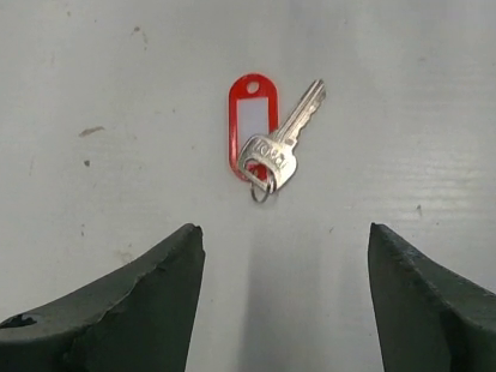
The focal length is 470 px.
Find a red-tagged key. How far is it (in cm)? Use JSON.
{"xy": [253, 97], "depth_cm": 21.2}
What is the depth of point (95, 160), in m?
0.235
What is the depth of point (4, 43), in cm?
26.7
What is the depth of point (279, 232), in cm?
20.0
